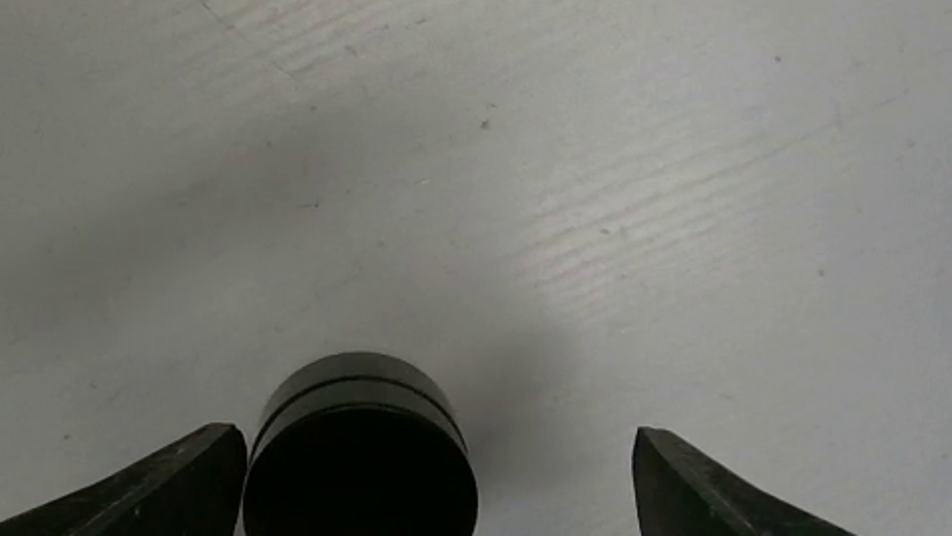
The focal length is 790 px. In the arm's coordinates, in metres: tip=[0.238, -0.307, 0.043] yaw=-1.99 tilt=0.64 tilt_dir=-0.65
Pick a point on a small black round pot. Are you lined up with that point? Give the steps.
Small black round pot: at (361, 507)
Spot straight below the gripper: (435, 444)
Error right in the image ≈ -0.015 m
Error up in the image ≈ -0.011 m
Image right, in the arm's axes = (cos(yaw), sin(yaw)) = (cos(-1.99), sin(-1.99)) = (-0.407, -0.913)
Image up, in the arm's axes = (-sin(yaw), cos(yaw)) = (0.913, -0.407)
Move = error right * image right + error up * image up = -0.015 * (-0.407, -0.913) + (-0.011) * (0.913, -0.407) = (-0.004, 0.018) m
New position = tip + move = (0.238, -0.307) + (-0.004, 0.018) = (0.234, -0.289) m
Distance to move = sqrt((-0.004)^2 + 0.018^2) = 0.018 m
Lined up (within 0.02 m)? 0.018 < 0.02, so yes
